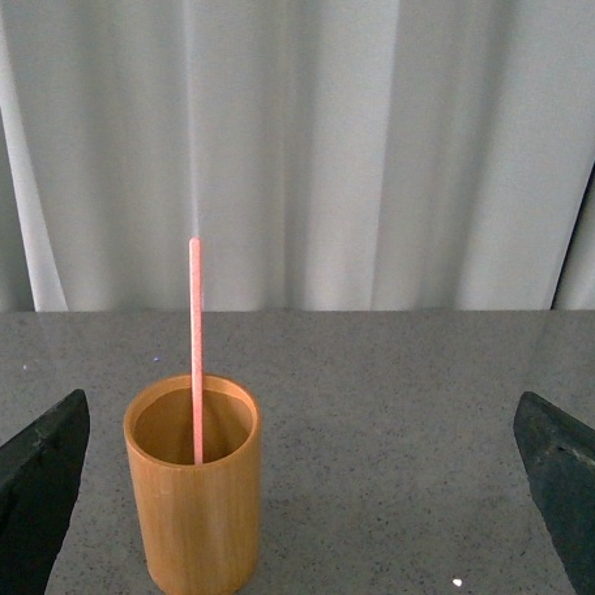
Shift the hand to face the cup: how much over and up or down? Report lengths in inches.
1 to the left, 7 down
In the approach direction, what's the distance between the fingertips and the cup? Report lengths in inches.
5
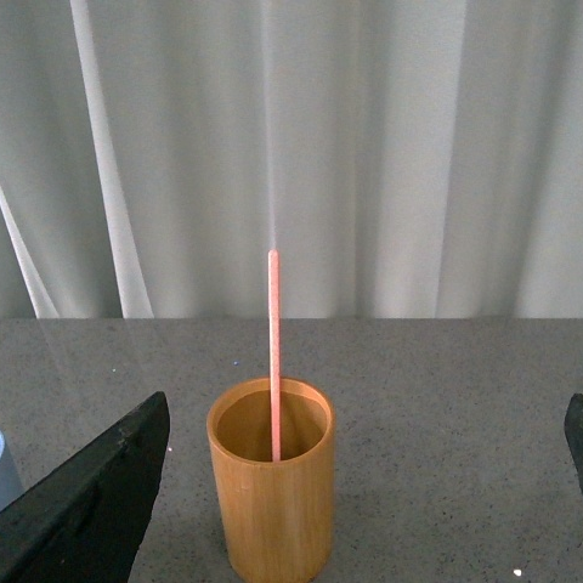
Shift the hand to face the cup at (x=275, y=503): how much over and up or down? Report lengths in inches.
1 to the left, 7 down
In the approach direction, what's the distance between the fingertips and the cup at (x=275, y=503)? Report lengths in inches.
5
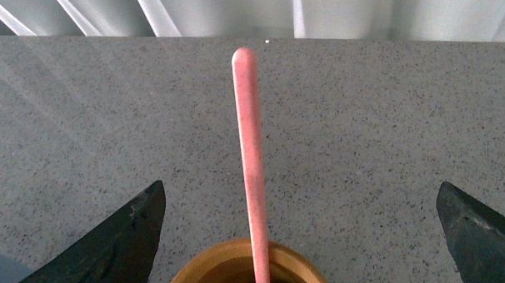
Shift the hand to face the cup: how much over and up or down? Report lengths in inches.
1 to the left, 3 down
